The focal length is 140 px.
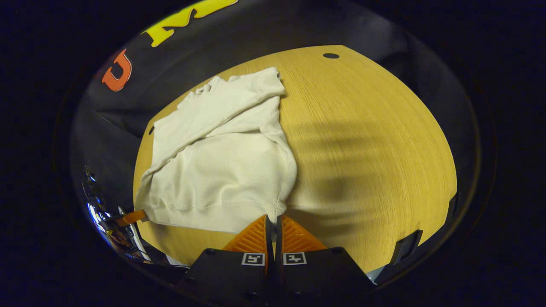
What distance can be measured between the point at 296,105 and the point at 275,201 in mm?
199

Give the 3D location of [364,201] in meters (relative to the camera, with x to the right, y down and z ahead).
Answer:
(0.126, 0.069, 0.149)

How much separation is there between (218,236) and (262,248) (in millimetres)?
151

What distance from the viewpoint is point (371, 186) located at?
6.03 inches

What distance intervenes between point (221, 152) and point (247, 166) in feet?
0.210

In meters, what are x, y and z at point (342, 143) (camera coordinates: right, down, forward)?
(0.106, -0.023, 0.191)

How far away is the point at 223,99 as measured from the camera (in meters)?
0.312

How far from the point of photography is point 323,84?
249 mm

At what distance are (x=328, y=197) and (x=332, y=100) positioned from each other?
19.8 centimetres

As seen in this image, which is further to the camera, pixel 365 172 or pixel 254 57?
pixel 254 57

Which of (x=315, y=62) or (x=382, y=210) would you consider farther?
(x=315, y=62)

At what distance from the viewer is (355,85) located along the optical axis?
0.225m

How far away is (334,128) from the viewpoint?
204 mm

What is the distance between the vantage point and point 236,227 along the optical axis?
0.557 ft

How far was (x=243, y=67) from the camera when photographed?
0.391 meters

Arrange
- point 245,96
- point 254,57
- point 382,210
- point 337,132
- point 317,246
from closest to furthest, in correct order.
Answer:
point 317,246 → point 382,210 → point 337,132 → point 245,96 → point 254,57

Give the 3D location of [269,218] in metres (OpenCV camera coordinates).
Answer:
(-0.004, 0.078, 0.137)

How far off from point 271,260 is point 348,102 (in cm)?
28.4

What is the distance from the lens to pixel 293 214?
0.565 feet

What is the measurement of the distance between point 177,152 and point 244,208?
0.234 m

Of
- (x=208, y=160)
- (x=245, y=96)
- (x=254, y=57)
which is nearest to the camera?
(x=208, y=160)

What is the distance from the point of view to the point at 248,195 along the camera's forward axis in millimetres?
181

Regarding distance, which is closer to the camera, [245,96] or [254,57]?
[245,96]
